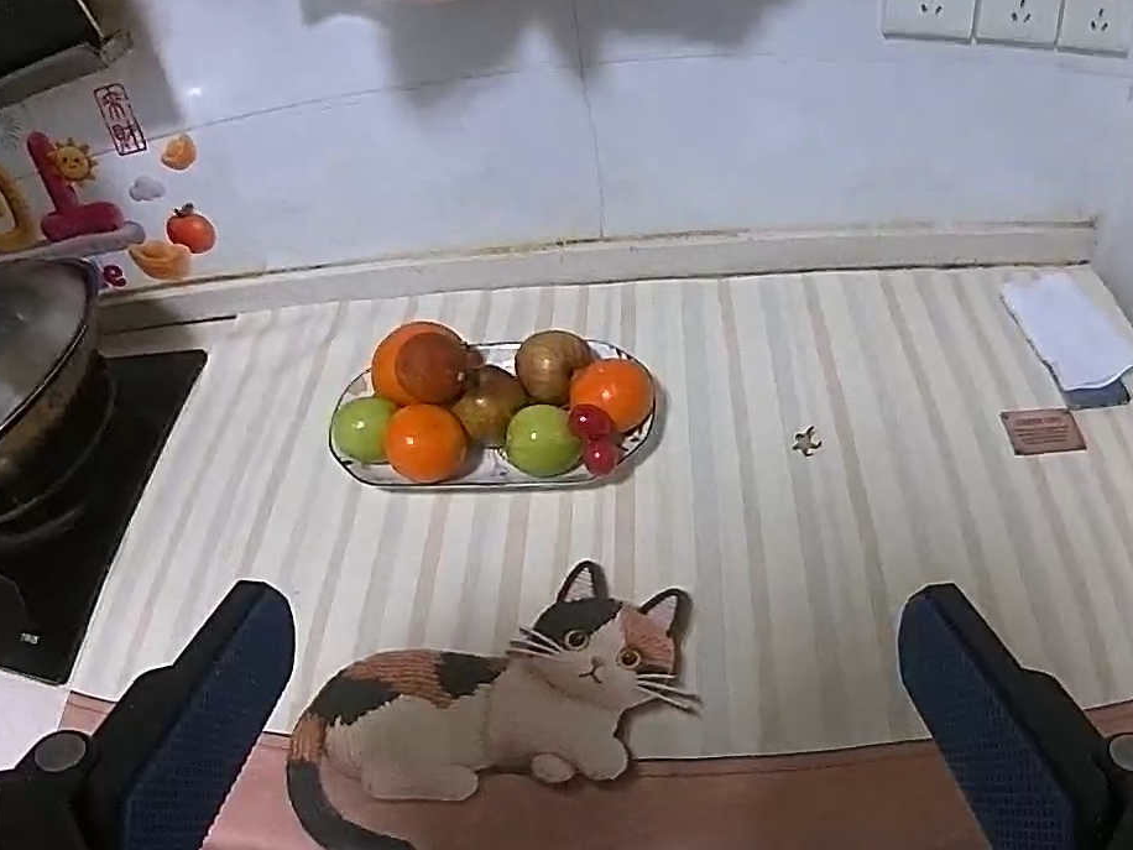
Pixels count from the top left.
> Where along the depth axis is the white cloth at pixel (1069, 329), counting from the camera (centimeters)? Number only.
63.6
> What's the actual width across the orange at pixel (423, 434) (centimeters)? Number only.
6.5
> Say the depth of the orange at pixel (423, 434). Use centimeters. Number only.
56.4
